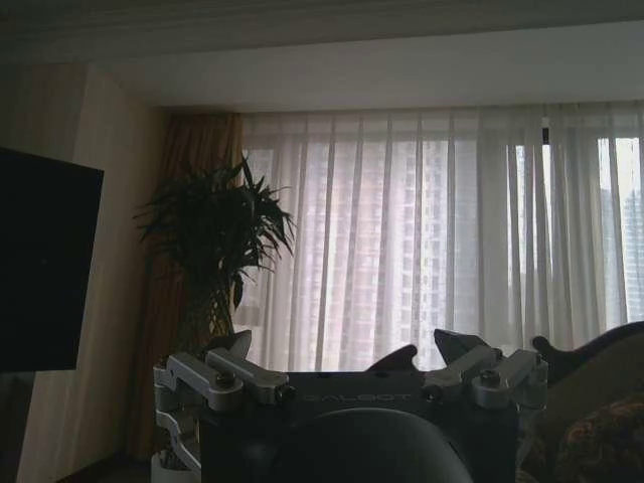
[request] what depth is the spot at pixel (374, 256) at
(Unit: cm) Roughly is fine. Spell it out.
[reply] two hundred forty-eight centimetres
[request] Quick sanity check: the spot at pixel (129, 66) more than 90 centimetres out from the camera? Write 1 for yes and 0 for no.
[reply] 1
[request] How far away from the viewer does the spot at pixel (489, 35) sit in cm? Roughly is fine. Spell it out.
[reply] one hundred sixty-eight centimetres
[request] What is the depth value of the spot at pixel (292, 287) in cm? Roughly is fine. Spell it out.
[reply] two hundred fifty-five centimetres
[request] does the spot at pixel (230, 252) exceed 300 centimetres in distance from the camera
Write 1 for yes and 0 for no.
[reply] 0
[request] Report the depth value at the spot at pixel (42, 79). (Unit: cm) Roughly is fine. Spell it out.
[reply] two hundred eight centimetres
